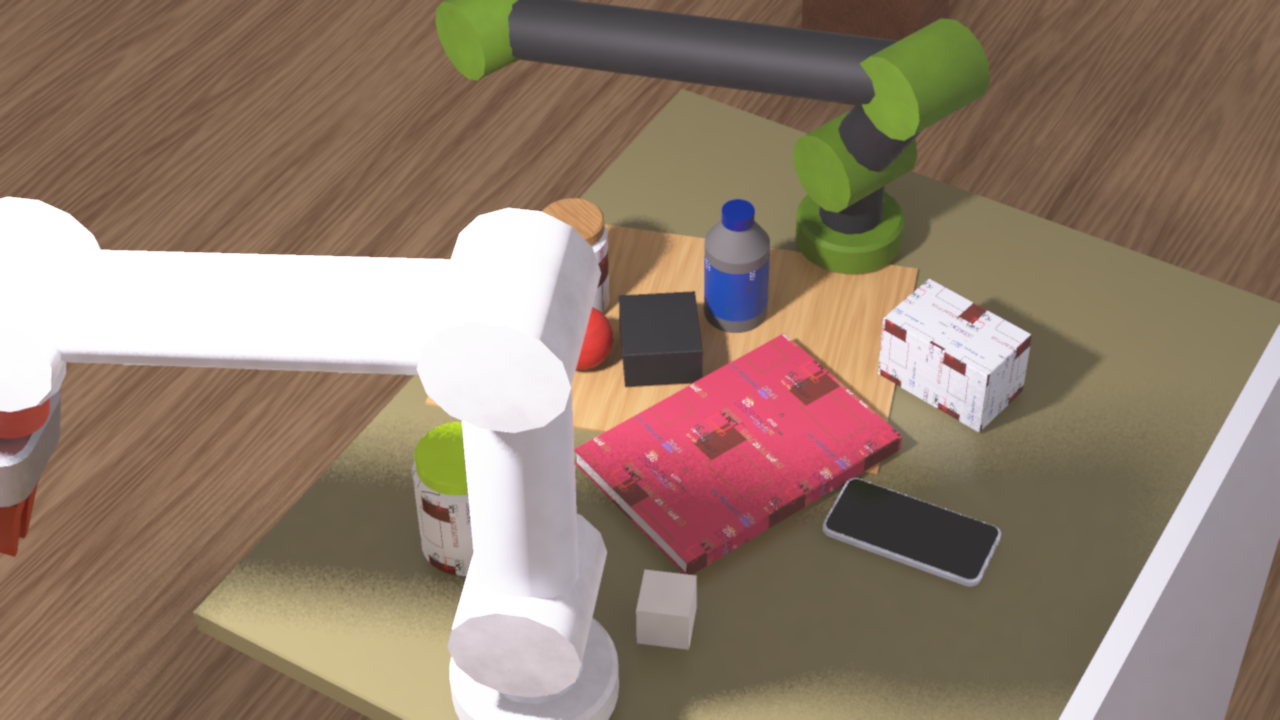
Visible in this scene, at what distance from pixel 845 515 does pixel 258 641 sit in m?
0.504

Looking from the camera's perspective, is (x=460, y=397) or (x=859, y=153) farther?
(x=859, y=153)

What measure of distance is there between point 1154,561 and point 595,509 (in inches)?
19.73

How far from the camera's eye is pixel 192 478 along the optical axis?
9.726ft

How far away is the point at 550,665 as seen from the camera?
63.84 inches

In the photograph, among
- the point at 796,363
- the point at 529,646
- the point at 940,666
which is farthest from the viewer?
the point at 796,363

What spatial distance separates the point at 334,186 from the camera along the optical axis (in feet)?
11.131

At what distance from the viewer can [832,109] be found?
3513mm

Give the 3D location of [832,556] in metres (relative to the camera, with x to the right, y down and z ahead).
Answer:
(0.163, 0.166, 1.836)

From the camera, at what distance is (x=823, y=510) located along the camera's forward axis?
1.872 meters

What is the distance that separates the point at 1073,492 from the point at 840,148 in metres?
0.378

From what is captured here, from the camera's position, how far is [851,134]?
77.68 inches

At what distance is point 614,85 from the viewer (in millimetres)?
3564

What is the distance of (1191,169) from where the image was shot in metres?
3.397

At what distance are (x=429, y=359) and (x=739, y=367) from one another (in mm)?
604

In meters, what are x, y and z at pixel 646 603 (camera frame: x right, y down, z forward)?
(0.005, 0.196, 1.748)

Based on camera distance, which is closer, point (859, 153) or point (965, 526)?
point (965, 526)
